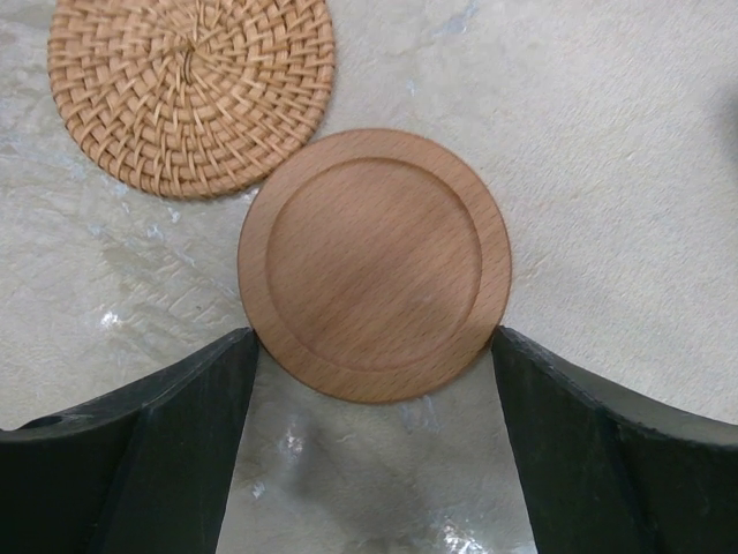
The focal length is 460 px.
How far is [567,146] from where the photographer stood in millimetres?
157

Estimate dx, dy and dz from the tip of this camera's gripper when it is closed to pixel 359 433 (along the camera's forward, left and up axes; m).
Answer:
(0.003, 0.005, -0.032)

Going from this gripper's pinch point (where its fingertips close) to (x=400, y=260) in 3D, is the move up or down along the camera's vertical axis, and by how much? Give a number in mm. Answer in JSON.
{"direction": "up", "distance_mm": 26}

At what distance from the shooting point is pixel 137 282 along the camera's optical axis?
0.505 feet

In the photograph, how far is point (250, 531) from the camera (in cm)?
15.1

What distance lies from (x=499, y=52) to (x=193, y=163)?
112mm

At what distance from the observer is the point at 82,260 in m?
0.154

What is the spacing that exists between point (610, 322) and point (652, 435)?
0.099m

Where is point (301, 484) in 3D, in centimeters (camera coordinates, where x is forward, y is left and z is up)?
(15.1, 2.6, -6.7)

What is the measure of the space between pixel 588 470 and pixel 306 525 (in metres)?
0.103

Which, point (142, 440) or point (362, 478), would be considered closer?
point (142, 440)

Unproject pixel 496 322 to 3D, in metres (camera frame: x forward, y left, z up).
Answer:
(0.147, -0.038, -0.012)

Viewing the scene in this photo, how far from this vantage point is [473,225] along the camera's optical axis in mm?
148

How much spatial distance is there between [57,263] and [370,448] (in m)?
0.124

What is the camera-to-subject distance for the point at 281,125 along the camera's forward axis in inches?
5.94

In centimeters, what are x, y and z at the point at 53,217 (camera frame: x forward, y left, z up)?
(15.5, 11.2, 2.3)

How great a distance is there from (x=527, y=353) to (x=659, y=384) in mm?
69

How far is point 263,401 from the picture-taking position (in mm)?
152

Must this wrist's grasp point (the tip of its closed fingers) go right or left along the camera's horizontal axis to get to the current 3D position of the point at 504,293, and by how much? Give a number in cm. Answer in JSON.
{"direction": "right", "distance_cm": 4.2}

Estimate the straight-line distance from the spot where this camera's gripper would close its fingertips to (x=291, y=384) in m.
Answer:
0.032

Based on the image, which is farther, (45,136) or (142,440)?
(45,136)

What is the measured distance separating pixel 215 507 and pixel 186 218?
0.303 feet

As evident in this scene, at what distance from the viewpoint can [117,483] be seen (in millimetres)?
71

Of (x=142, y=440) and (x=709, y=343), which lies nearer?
(x=142, y=440)

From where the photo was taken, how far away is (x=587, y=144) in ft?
0.514
